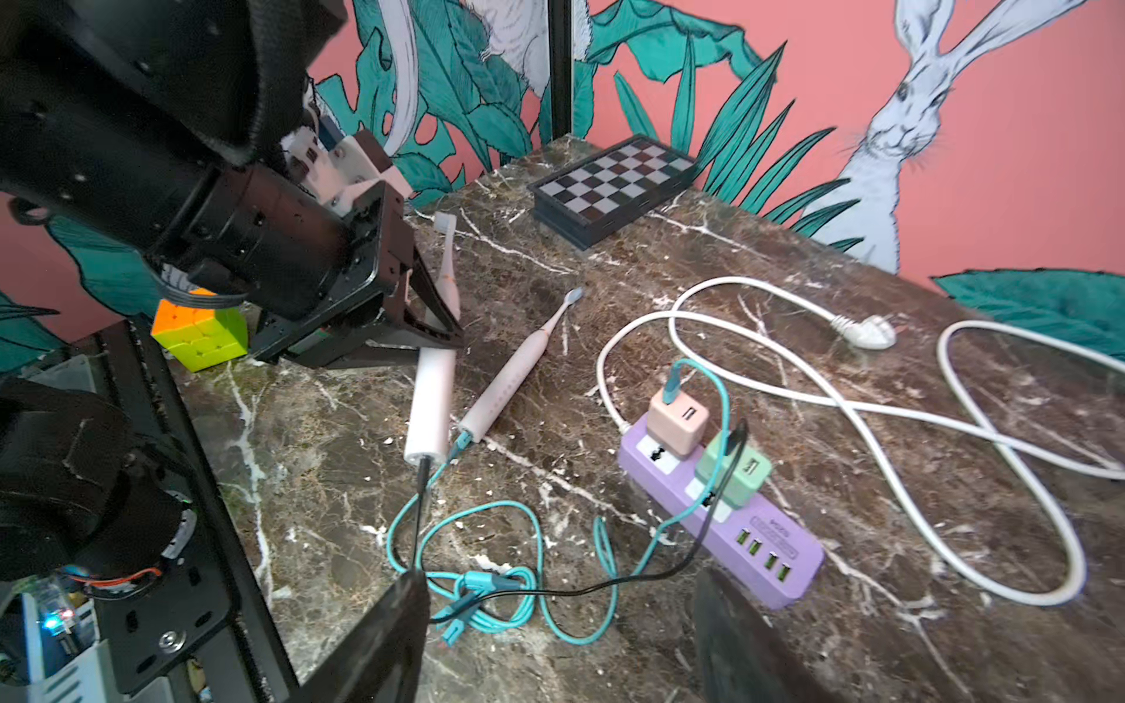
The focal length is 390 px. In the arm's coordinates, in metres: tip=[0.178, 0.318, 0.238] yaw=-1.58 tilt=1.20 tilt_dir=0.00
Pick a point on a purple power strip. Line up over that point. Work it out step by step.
Purple power strip: at (760, 547)
Where the gripper would land: (564, 687)
Error right in the picture ≈ 0.140 m
Error up in the picture ≈ 0.073 m
Picture right, in the arm's axes = (cos(yaw), sin(yaw)) = (cos(-1.58), sin(-1.58)) = (-0.009, -1.000)
Picture up, in the arm's axes = (-sin(yaw), cos(yaw)) = (1.000, -0.009)
Move = error right × picture right + error up × picture up = 0.140 × (-0.009, -1.000) + 0.073 × (1.000, -0.009) = (0.072, -0.141) m
Target = tip + move = (0.178, 0.318) + (0.072, -0.141) = (0.250, 0.177) m
Length of the move = √(0.072² + (-0.141)²) = 0.158 m
Already lined up (within 0.02 m)? 0.158 ≥ 0.02, so no
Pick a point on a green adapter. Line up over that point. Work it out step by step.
Green adapter: at (733, 471)
Where the gripper would land: (564, 687)
Error right in the picture ≈ 0.116 m
Error up in the picture ≈ 0.105 m
Picture right, in the arm's axes = (cos(yaw), sin(yaw)) = (cos(-1.58), sin(-1.58)) = (-0.009, -1.000)
Picture up, in the arm's axes = (-sin(yaw), cos(yaw)) = (1.000, -0.009)
Move = error right × picture right + error up × picture up = 0.116 × (-0.009, -1.000) + 0.105 × (1.000, -0.009) = (0.104, -0.117) m
Target = tip + move = (0.178, 0.318) + (0.104, -0.117) = (0.282, 0.201) m
Length of the move = √(0.104² + (-0.117)²) = 0.157 m
Already lined up (within 0.02 m)? 0.157 ≥ 0.02, so no
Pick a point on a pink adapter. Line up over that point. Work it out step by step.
Pink adapter: at (675, 424)
Where the gripper would land: (564, 687)
Error right in the picture ≈ 0.083 m
Error up in the picture ≈ 0.140 m
Picture right, in the arm's axes = (cos(yaw), sin(yaw)) = (cos(-1.58), sin(-1.58)) = (-0.009, -1.000)
Picture up, in the arm's axes = (-sin(yaw), cos(yaw)) = (1.000, -0.009)
Move = error right × picture right + error up × picture up = 0.083 × (-0.009, -1.000) + 0.140 × (1.000, -0.009) = (0.139, -0.084) m
Target = tip + move = (0.178, 0.318) + (0.139, -0.084) = (0.317, 0.234) m
Length of the move = √(0.139² + (-0.084)²) = 0.162 m
Already lined up (within 0.02 m)? 0.162 ≥ 0.02, so no
